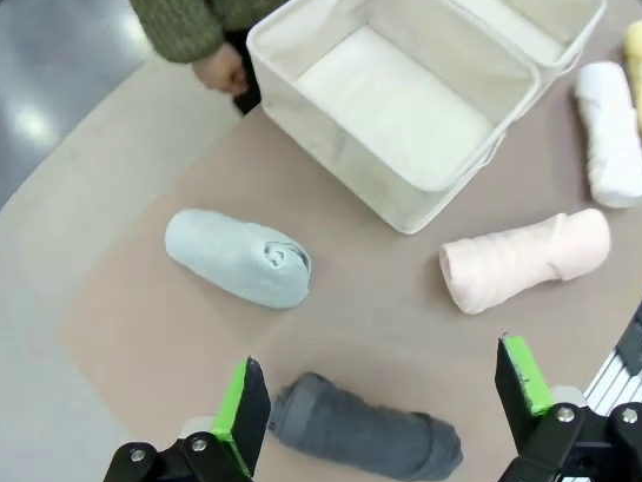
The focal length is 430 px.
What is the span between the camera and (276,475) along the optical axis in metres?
0.458

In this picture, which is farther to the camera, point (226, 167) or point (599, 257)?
point (226, 167)

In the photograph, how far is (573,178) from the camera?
0.535 m

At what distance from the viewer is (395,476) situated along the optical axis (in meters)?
0.401

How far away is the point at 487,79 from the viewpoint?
1.613ft

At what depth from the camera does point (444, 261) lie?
1.609ft

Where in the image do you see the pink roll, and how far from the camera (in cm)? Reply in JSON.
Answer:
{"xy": [524, 258], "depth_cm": 43.4}

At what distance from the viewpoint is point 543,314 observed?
0.495 metres

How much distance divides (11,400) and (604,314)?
74.56 inches

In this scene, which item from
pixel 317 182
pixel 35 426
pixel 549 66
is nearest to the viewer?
pixel 549 66

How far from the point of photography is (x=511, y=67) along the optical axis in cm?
44.4

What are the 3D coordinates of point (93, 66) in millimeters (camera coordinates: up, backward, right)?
(792, -1653, -1047)

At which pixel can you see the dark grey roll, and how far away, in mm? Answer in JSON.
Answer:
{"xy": [365, 428], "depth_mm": 399}

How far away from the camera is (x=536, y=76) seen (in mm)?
419

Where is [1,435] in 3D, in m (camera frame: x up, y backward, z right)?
(-0.791, -1.259, -1.308)

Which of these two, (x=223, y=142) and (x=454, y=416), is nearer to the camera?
(x=454, y=416)

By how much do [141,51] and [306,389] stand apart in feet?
5.800

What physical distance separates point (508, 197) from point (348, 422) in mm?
352

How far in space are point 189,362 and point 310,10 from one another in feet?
1.507
